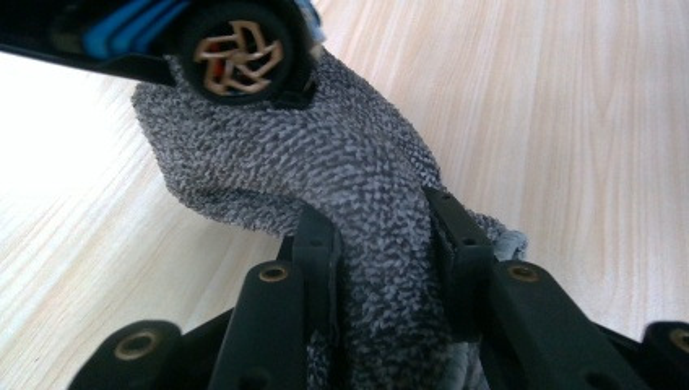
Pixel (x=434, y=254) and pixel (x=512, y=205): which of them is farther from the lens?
Comparing pixel (x=512, y=205) and pixel (x=434, y=254), the more distant object is pixel (x=512, y=205).
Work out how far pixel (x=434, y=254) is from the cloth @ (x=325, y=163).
As the crow flies, pixel (x=434, y=254) to the cloth @ (x=325, y=163) is 3.3 centimetres.
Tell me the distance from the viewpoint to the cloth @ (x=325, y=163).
The cloth @ (x=325, y=163) sits 8.3 centimetres from the camera.
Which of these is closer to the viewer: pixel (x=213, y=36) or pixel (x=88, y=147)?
Of pixel (x=213, y=36) and pixel (x=88, y=147), the shallower in depth is pixel (x=213, y=36).
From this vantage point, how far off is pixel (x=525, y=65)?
Pixel (x=525, y=65) lies at roughly 22.1 centimetres from the camera.
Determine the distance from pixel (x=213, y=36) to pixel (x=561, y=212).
The distance from pixel (x=213, y=36) to pixel (x=561, y=212) is 17.3 centimetres.
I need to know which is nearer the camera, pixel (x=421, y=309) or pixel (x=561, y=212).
Looking at pixel (x=421, y=309) and pixel (x=561, y=212), what sits nearer the lens is pixel (x=421, y=309).
